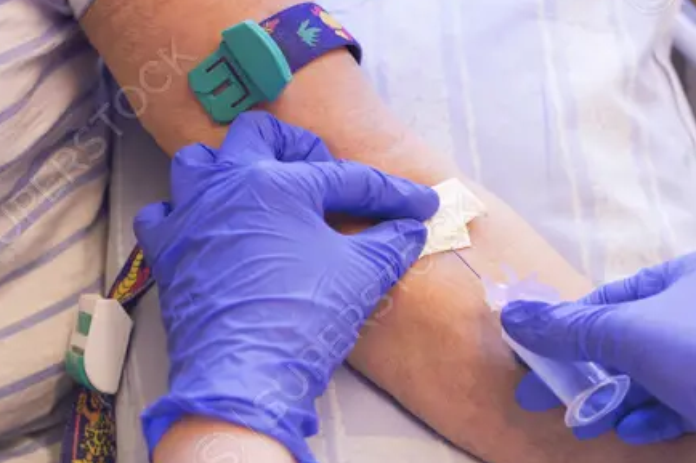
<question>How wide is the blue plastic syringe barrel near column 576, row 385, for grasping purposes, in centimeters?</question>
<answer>approx. 2.8cm</answer>
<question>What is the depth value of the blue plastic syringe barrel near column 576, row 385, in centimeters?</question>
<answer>approx. 56.2cm</answer>
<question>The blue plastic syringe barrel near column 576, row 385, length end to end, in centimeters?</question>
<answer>approx. 6.2cm</answer>
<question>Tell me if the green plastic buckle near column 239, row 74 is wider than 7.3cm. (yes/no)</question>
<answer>no</answer>
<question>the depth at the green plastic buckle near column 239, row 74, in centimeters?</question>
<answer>approx. 58.2cm</answer>
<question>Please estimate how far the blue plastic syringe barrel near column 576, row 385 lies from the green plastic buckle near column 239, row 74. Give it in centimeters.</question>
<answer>approx. 21.5cm</answer>
